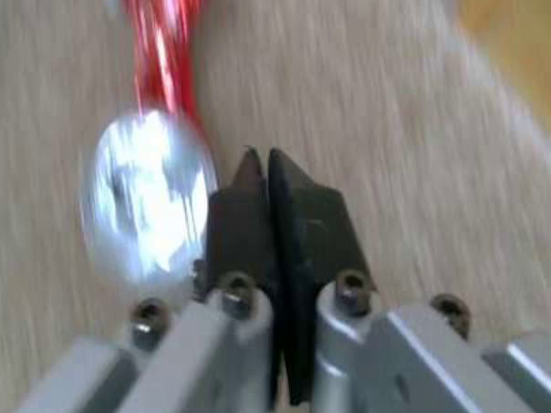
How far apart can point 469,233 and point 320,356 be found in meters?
0.140

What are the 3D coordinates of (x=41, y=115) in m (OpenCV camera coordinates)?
(-0.109, -0.032, 0.194)

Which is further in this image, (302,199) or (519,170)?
(519,170)

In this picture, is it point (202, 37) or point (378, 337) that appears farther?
point (202, 37)

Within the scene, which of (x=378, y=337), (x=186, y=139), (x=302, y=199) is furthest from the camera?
(x=186, y=139)

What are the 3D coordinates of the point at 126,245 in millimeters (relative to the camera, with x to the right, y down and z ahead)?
(-64, 12, 183)

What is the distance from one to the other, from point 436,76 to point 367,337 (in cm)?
15.7

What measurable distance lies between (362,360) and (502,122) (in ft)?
0.541

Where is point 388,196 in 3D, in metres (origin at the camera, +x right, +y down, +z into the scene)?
(0.051, -0.004, 0.211)

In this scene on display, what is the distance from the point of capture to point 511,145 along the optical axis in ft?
0.724

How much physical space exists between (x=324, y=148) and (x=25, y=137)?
138 mm

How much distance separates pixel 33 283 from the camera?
0.185 m

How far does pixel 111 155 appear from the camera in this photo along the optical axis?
0.186 m

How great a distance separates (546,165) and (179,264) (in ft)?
0.568

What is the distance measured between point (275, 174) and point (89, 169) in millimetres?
101

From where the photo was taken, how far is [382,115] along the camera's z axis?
0.215m

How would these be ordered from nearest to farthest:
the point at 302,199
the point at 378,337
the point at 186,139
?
the point at 378,337 < the point at 302,199 < the point at 186,139

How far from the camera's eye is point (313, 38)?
0.214 m

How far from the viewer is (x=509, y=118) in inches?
8.73

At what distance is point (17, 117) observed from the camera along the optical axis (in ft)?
0.630

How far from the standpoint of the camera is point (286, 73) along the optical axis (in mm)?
211

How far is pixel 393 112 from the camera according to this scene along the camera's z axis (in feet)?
0.710
